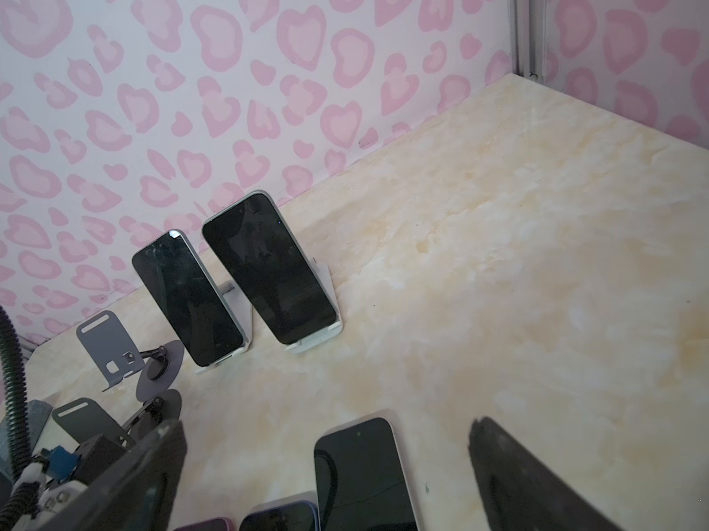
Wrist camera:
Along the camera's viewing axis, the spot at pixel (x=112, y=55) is 38.7 centimeters out.
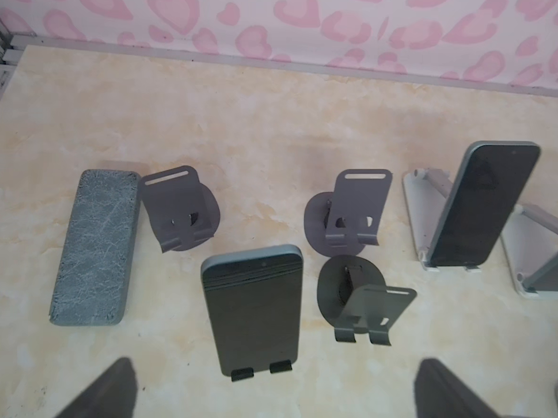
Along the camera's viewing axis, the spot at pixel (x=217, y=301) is 22.9 centimeters out.
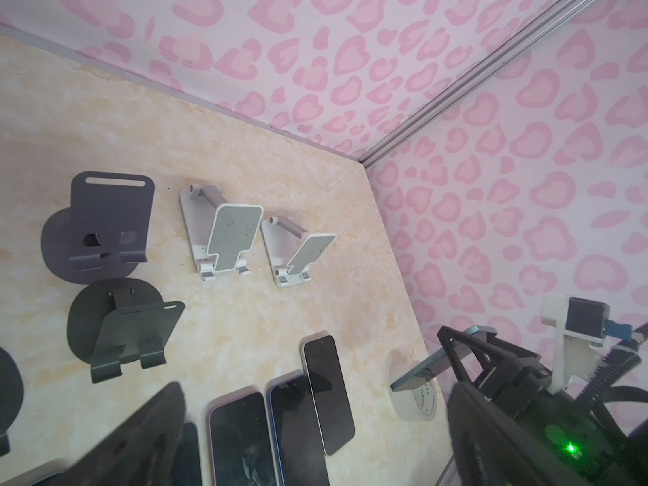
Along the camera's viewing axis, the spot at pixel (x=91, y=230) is 23.0 centimeters out.
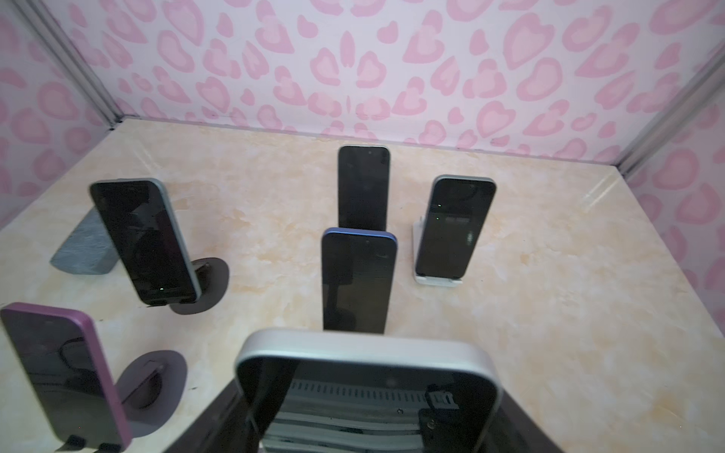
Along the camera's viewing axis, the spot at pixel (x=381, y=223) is 36.4 centimeters out.
